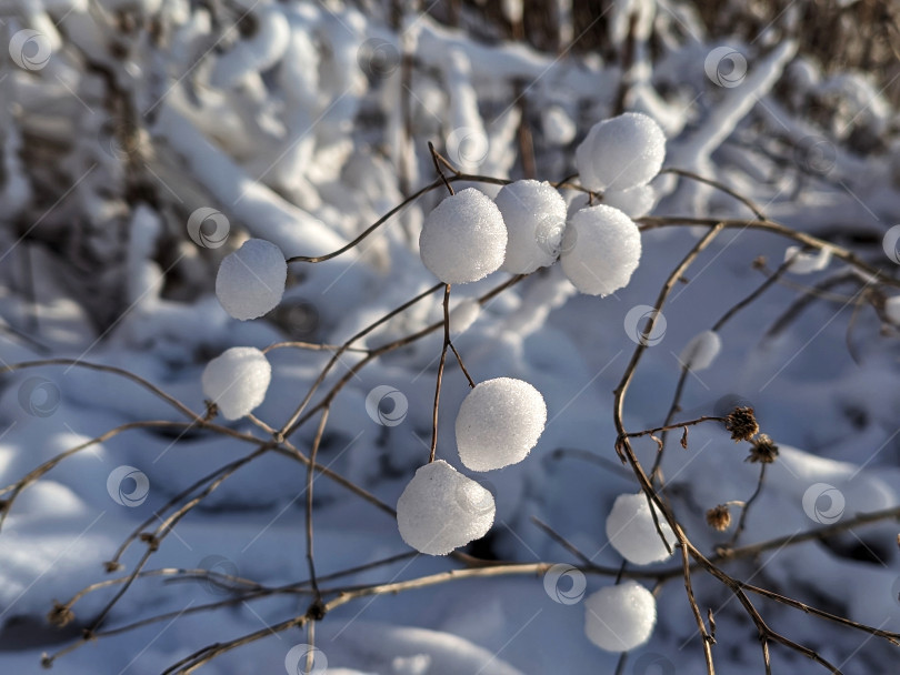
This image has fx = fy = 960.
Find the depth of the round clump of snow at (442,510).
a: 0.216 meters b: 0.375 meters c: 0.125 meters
a
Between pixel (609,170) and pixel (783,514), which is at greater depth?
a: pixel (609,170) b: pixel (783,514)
b
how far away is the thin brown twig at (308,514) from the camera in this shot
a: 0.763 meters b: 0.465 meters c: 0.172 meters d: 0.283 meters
d
